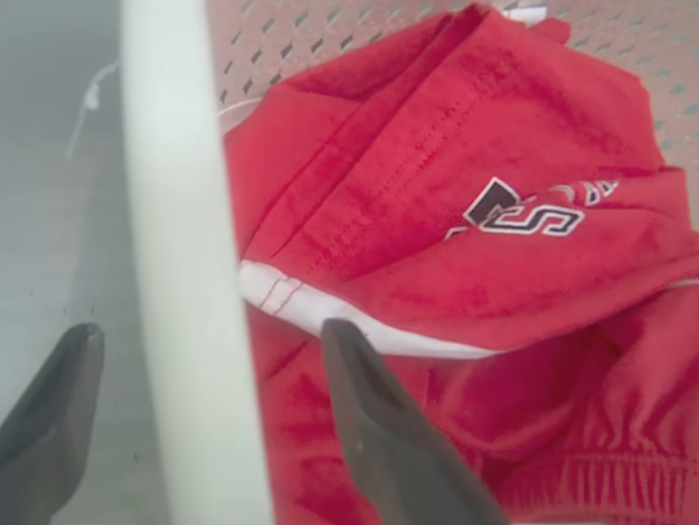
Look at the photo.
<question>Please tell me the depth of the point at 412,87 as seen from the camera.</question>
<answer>19.6 cm</answer>
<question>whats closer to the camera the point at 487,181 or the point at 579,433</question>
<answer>the point at 579,433</answer>
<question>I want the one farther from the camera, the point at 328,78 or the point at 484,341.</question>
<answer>the point at 328,78</answer>
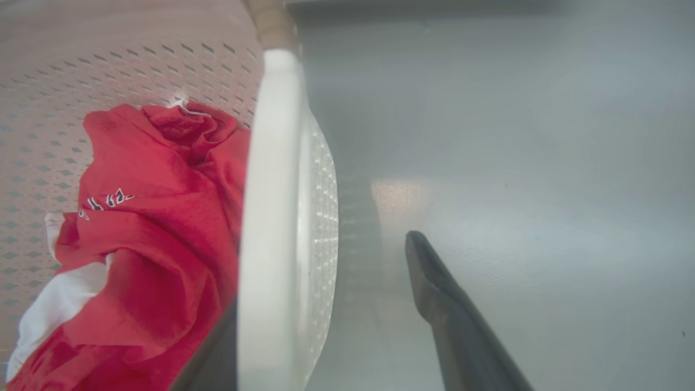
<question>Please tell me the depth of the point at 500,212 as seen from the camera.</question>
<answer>16.3 cm</answer>
